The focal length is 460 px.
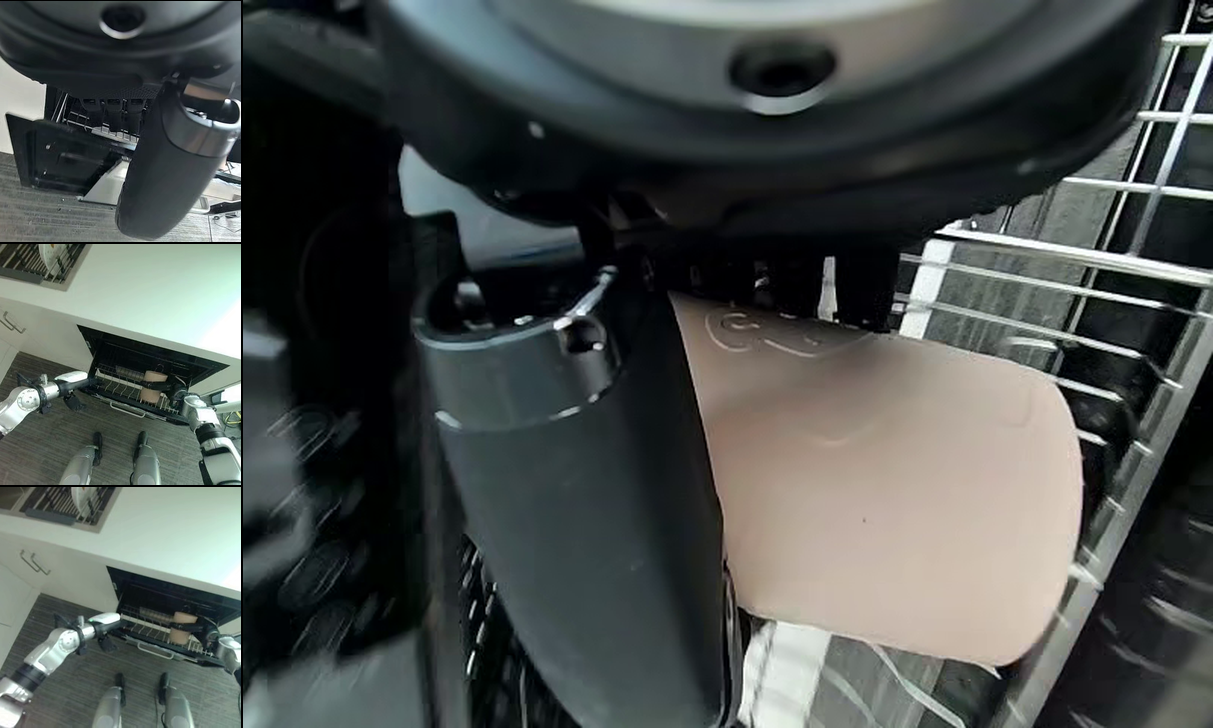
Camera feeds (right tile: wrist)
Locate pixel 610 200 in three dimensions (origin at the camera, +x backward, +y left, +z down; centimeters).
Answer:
(-5.6, 1.4, -2.2)

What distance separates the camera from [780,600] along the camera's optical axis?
9.1 centimetres

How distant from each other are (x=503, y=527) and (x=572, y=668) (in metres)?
0.029

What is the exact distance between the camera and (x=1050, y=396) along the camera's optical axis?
93 mm

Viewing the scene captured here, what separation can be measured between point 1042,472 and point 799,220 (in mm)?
71

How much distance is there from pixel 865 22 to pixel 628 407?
0.153 ft

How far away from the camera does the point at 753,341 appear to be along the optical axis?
0.098 metres

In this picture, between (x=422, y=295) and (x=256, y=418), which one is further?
(x=256, y=418)

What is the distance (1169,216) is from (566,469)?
266mm

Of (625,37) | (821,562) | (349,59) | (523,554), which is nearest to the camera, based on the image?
(625,37)

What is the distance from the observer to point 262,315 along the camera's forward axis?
12.6cm

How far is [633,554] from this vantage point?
0.211 feet

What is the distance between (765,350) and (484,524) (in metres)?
0.059

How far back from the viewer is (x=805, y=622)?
92mm

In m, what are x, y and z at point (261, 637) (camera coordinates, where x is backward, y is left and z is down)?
(-0.142, 0.149, 0.083)

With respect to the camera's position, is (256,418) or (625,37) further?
(256,418)

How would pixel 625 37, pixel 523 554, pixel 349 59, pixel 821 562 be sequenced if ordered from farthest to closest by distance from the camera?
pixel 349 59 → pixel 821 562 → pixel 523 554 → pixel 625 37

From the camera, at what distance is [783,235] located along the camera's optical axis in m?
0.067

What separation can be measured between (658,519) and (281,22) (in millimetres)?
158

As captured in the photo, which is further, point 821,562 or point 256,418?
point 256,418

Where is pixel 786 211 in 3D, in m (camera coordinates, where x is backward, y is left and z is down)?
(-0.058, -0.008, -0.021)

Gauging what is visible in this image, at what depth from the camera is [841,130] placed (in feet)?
0.148

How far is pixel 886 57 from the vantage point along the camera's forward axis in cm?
4.2
